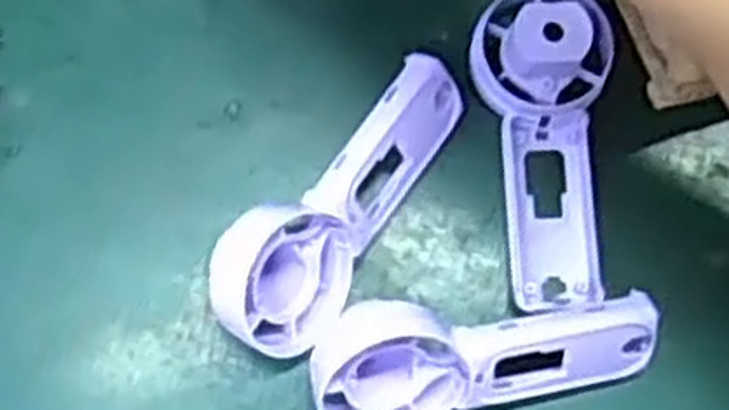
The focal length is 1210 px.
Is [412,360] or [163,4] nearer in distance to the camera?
[412,360]

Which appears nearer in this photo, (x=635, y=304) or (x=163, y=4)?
(x=635, y=304)

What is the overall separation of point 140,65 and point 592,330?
15.0cm

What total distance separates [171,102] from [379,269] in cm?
7.8

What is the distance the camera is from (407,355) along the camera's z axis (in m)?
0.321

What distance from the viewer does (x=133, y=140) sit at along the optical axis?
0.351 meters

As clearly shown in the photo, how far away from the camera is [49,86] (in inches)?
13.80

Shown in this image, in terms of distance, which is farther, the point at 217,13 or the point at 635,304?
the point at 217,13

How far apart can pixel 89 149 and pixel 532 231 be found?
0.130 meters

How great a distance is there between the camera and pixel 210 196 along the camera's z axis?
349mm

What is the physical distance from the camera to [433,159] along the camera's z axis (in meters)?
0.346

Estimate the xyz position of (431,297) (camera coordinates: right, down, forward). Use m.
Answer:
(0.019, 0.026, 0.346)

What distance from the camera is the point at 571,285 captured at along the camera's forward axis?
0.346 metres

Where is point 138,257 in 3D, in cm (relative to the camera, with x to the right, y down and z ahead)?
(-6.4, 1.5, 34.4)

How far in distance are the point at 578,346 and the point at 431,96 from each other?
7.9 centimetres

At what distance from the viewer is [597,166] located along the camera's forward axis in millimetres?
345

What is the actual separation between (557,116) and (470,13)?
0.039 meters

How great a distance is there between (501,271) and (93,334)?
0.384 feet

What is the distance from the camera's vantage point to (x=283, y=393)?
335 millimetres

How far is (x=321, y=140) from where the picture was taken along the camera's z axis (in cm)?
35.1

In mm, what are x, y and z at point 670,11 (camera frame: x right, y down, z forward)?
(59, -38, 237)
